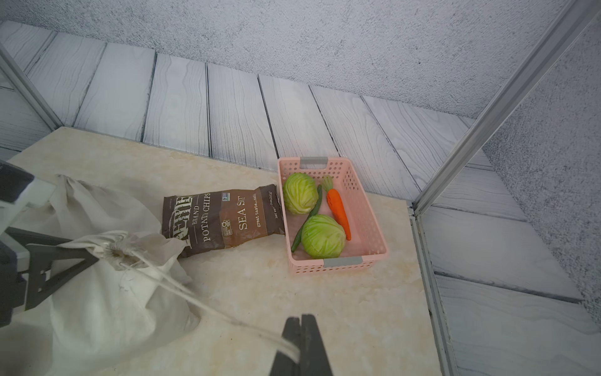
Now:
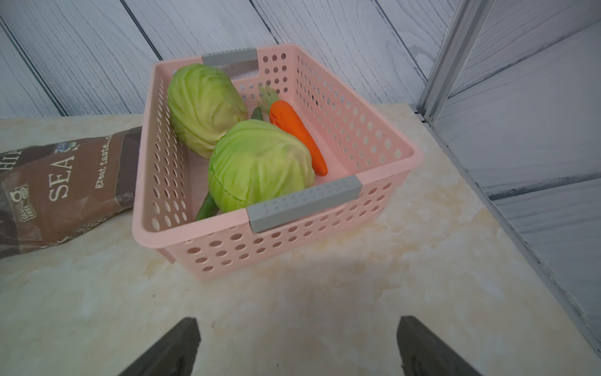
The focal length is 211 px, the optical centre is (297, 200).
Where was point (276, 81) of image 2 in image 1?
[333, 173]
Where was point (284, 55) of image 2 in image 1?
[341, 163]
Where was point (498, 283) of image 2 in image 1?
[411, 312]
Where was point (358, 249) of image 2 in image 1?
[356, 281]
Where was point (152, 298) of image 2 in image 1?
[271, 276]
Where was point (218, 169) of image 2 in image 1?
[310, 236]
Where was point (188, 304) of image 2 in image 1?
[286, 283]
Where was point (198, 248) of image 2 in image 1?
[301, 267]
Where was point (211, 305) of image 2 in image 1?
[294, 286]
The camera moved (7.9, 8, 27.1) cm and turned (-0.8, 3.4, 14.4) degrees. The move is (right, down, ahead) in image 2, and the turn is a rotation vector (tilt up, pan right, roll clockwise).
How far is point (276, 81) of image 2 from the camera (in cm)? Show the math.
In image 1: (333, 173)
Lens distortion: small, but non-square pixels can throw off triangulation
Depth: about 32.3 cm
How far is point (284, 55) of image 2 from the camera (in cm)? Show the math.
In image 1: (341, 163)
Lens distortion: small, but non-square pixels can throw off triangulation
Depth: about 30.9 cm
